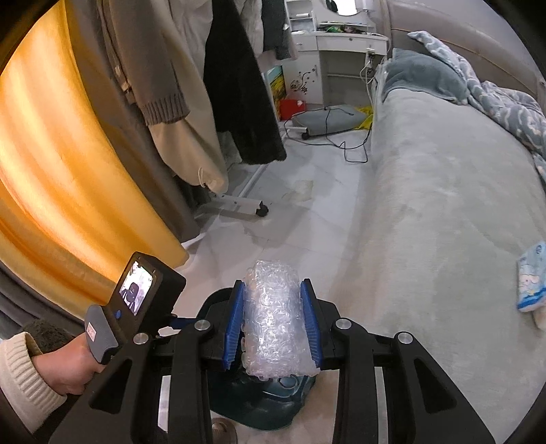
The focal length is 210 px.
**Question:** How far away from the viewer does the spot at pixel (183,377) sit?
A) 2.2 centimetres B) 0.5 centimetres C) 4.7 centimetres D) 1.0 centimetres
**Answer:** C) 4.7 centimetres

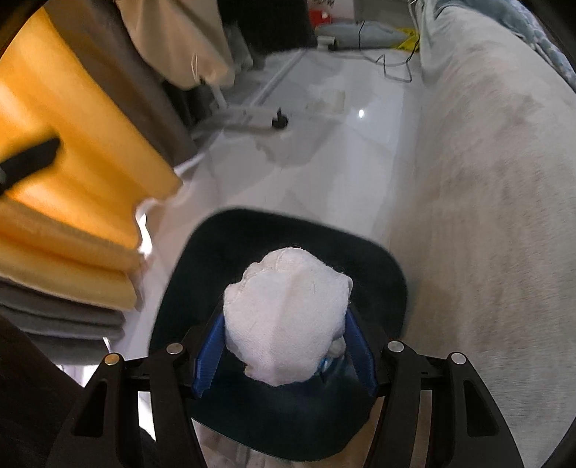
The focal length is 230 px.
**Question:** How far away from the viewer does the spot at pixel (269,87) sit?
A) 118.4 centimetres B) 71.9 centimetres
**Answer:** B) 71.9 centimetres

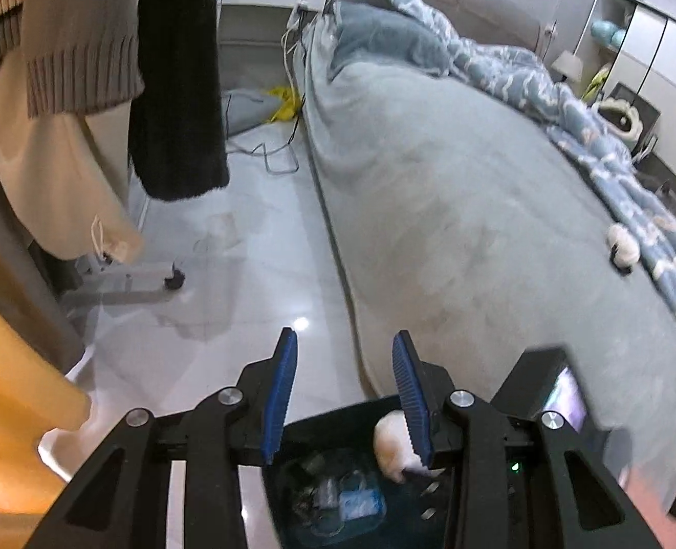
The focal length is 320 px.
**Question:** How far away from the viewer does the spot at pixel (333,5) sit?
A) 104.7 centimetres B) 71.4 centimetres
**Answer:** A) 104.7 centimetres

